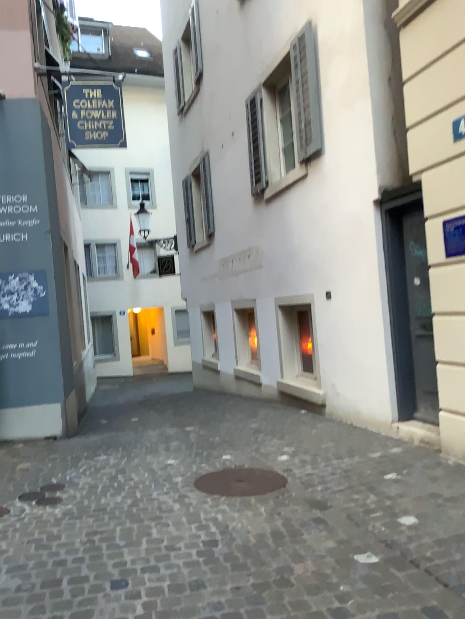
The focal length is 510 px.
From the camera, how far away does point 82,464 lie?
435 cm

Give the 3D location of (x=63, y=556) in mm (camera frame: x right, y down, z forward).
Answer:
(-865, 1303, 2633)

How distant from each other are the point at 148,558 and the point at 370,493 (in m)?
1.52

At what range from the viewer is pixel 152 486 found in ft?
12.2

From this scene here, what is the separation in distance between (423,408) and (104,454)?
2911 millimetres

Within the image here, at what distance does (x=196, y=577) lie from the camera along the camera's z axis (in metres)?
2.40

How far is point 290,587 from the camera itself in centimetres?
230

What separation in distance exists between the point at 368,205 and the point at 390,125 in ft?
2.43

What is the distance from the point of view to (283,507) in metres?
3.22

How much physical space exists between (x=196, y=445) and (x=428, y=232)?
2865mm

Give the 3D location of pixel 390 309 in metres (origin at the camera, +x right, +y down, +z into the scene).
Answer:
(1.46, 0.06, 4.74)

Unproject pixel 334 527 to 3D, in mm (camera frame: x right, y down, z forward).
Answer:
(580, 1269, 2896)

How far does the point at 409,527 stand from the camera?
2822 mm

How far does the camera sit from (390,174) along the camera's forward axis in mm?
4523

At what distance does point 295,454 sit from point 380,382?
1093mm

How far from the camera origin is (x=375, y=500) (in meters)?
3.21

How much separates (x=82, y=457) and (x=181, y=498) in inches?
60.5

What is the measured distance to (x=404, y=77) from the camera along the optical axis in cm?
418
